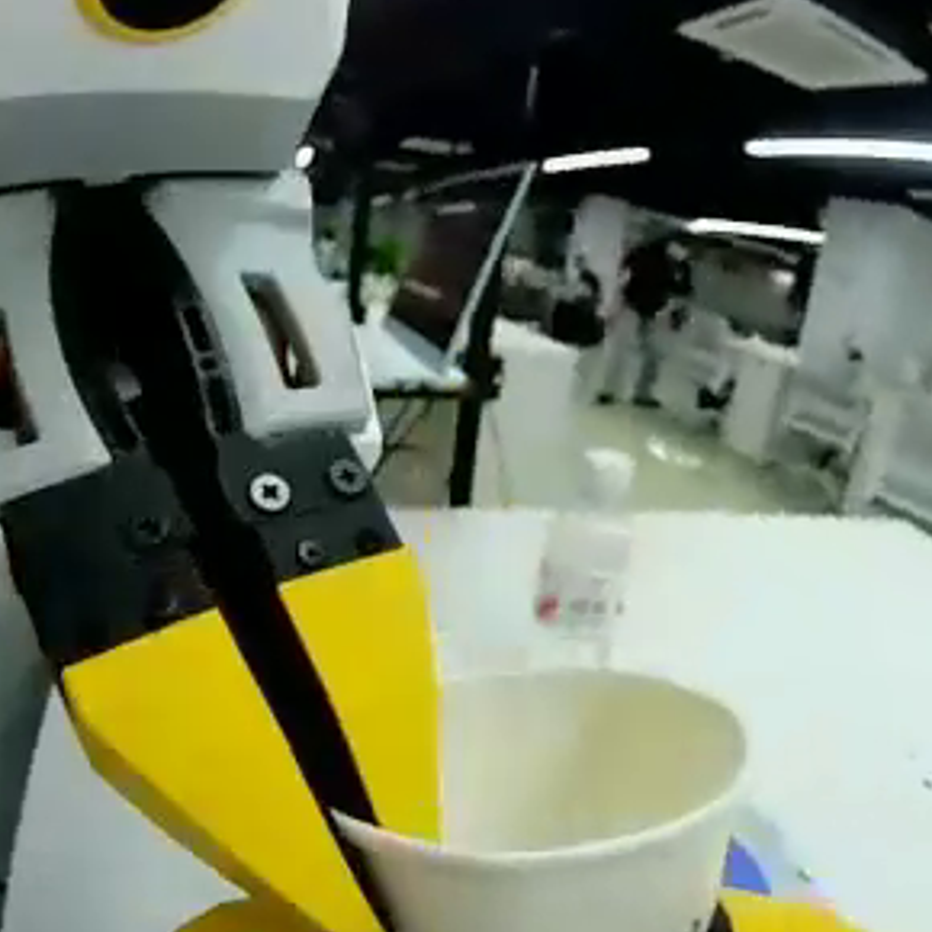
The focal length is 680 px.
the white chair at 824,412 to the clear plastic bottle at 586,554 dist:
372cm
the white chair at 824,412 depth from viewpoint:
355cm
